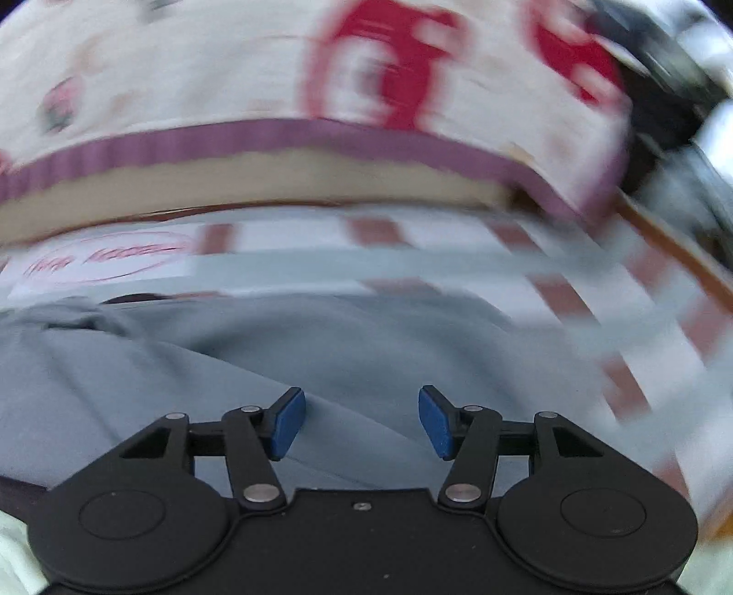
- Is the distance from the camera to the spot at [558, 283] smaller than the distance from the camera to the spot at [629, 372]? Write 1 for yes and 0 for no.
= 0
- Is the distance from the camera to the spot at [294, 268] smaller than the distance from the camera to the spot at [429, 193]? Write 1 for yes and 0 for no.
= 1
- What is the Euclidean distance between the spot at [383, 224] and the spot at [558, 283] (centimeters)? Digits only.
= 23.9
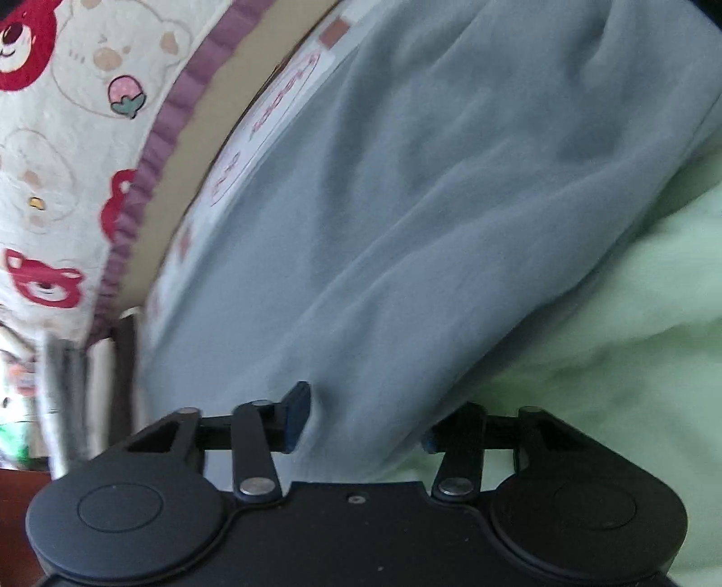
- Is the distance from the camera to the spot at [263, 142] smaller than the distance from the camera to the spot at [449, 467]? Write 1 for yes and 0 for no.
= 0
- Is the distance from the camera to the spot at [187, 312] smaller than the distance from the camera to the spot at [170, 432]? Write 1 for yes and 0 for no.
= 0
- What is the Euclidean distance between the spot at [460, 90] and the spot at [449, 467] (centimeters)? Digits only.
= 18.1
